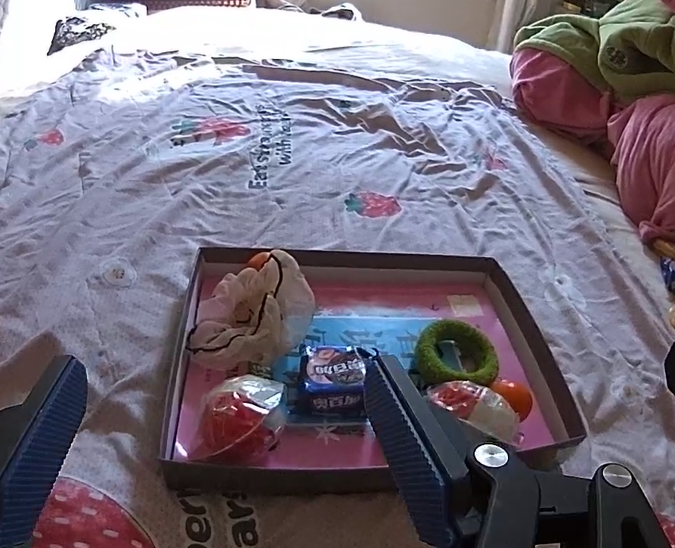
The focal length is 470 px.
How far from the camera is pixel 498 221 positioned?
0.60 meters

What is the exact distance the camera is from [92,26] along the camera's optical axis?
105.0cm

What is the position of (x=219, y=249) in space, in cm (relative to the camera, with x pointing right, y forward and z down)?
(-11.0, 42.7, -2.3)

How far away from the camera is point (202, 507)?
0.855ft

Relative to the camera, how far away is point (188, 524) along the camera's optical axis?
24.6cm

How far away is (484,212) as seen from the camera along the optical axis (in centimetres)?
61.6

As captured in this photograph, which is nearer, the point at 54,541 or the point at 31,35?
the point at 54,541

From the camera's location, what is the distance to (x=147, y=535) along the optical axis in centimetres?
23.2

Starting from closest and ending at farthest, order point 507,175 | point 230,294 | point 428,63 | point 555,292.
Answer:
point 230,294
point 555,292
point 507,175
point 428,63

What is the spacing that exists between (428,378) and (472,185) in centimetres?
38.4

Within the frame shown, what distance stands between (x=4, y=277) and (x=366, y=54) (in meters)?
1.10

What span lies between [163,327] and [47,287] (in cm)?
11.8

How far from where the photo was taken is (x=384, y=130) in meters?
0.76

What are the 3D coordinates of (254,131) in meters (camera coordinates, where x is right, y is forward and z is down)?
(-0.123, 0.682, -0.218)

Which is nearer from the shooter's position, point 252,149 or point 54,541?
point 54,541

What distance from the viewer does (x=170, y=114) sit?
0.68 metres

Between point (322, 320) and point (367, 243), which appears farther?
point (367, 243)

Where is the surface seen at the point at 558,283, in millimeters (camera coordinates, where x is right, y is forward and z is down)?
(270, 521, 15)

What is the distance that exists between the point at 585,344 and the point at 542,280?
0.11 m

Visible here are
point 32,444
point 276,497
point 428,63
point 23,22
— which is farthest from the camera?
point 428,63

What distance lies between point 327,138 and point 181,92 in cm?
29.1

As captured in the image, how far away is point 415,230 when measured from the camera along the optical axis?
1.835ft

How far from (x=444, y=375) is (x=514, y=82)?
3.028ft
